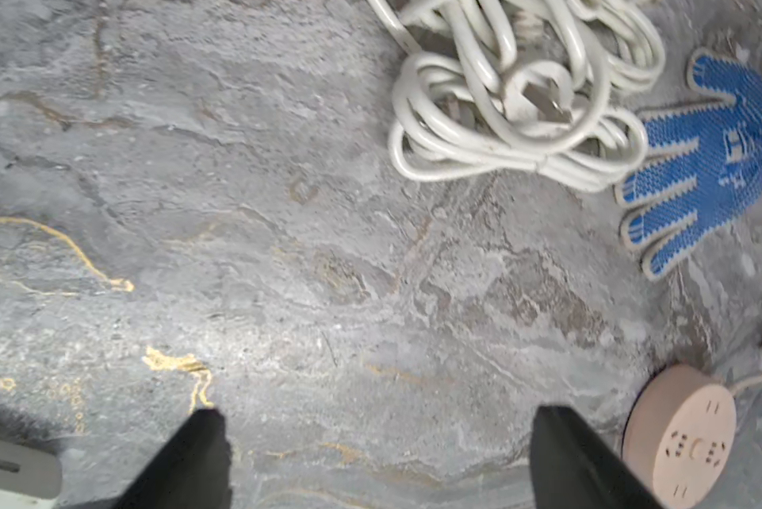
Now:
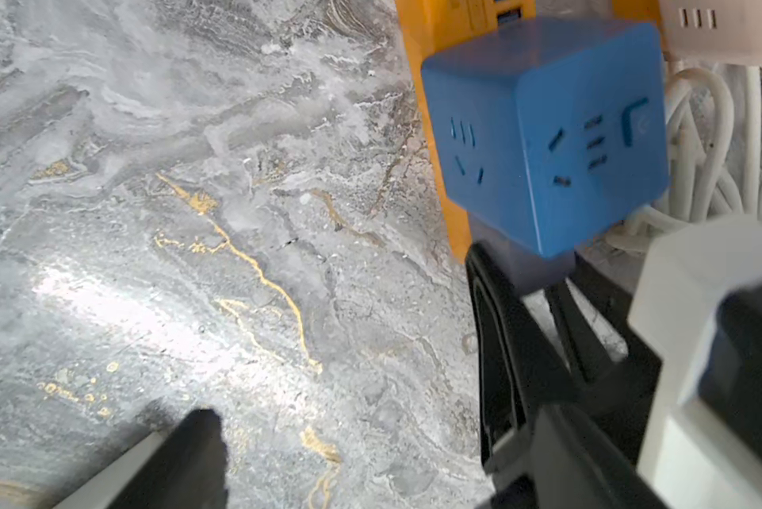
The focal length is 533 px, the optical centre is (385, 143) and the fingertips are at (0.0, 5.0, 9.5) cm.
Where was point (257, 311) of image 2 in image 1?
[11, 254]
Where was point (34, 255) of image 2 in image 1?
out of view
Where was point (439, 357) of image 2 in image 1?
[271, 219]
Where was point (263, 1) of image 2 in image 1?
out of view
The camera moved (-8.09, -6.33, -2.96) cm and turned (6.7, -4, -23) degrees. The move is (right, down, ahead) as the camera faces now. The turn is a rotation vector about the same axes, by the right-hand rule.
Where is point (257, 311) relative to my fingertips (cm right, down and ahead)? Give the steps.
In image 1: (11, 254)
Lens distortion: small
With the camera's turn undone = (11, 254) rotated by (-6.7, 4, 23) degrees = (34, 167)
Disparity in x = 34 - 257 = -223 px
Pixels from centre = 34 - 385 = -351 px
Depth = (focal length * move right - pixels from centre * move ahead) / disparity = (533 * (-8.09) - (-351) * (-2.96)) / (-223) = (-4311.97 - 1038.96) / (-223) = -5350.93 / (-223) = 24.0 cm
Right of the camera ~ -5.7 cm
Down from the camera ~ 7.1 cm
From the fingertips = (right, down, depth) - fingertips = (-5.7, 7.1, 24.0) - (0.0, 5.0, 9.5) = (-5.7, 2.1, 14.5) cm
If I closed now, would that point be between the fingertips? no
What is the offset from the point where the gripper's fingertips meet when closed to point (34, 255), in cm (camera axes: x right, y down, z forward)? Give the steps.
In image 1: out of view, so can't triangulate
Depth by eye ~ 20.5 cm
Right of the camera ~ -13.5 cm
Down from the camera ~ 4.1 cm
From the fingertips = (right, down, depth) - fingertips = (-13.5, 4.1, 20.5) - (0.0, 5.0, 9.5) = (-13.5, -0.9, 11.0) cm
If I closed now, would that point be between the fingertips? no
